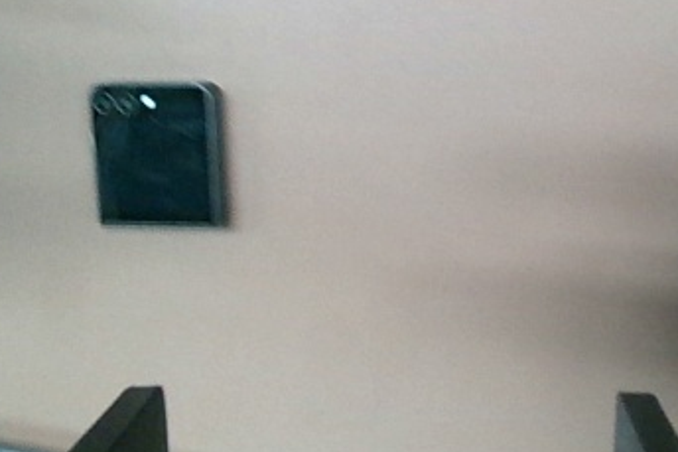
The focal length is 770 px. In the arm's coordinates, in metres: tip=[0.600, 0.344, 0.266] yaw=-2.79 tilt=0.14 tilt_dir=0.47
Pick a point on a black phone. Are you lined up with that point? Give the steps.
Black phone: pixel (156, 131)
Spot straight below the gripper: (489, 178)
Error right in the image ≈ -0.192 m
Error up in the image ≈ 0.026 m
Image right, in the arm's axes = (cos(yaw), sin(yaw)) = (cos(-2.79), sin(-2.79)) = (-0.939, -0.344)
Image up, in the arm's axes = (-sin(yaw), cos(yaw)) = (0.344, -0.939)
Move = error right × image right + error up × image up = -0.192 × (-0.939, -0.344) + 0.026 × (0.344, -0.939) = (0.189, 0.042) m
Target = tip + move = (0.600, 0.344) + (0.189, 0.042) = (0.789, 0.386) m
Distance to move = √(0.189² + 0.042²) = 0.194 m
Lined up (within 0.02 m)? 0.194 ≥ 0.02, so no
